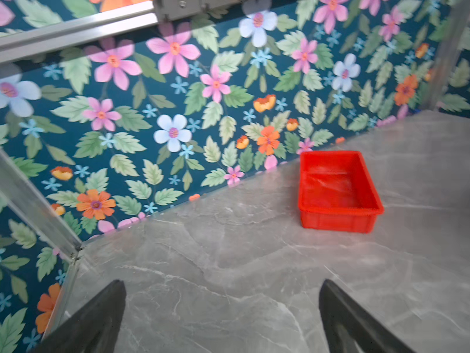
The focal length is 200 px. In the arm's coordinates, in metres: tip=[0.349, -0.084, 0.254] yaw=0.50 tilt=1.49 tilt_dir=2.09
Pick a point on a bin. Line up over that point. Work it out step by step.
Bin: pixel (338, 222)
Spot straight below the gripper: below the image
Offset right in the image ≈ 0.167 m
Offset up in the image ≈ 0.216 m
Image right, in the arm's axes = (cos(yaw), sin(yaw)) = (cos(0.50), sin(0.50)) = (0.878, 0.479)
Image up, in the arm's axes = (-sin(yaw), cos(yaw)) = (-0.479, 0.878)
Move = offset right × image right + offset up × image up = 0.167 × (0.878, 0.479) + 0.216 × (-0.479, 0.878) = (0.043, 0.270) m
Target = tip + move = (0.349, -0.084) + (0.043, 0.270) = (0.392, 0.186) m
Distance to move = √(0.043² + 0.270²) = 0.273 m
Lined up already (within 0.02 m)? 0.273 ≥ 0.02, so no
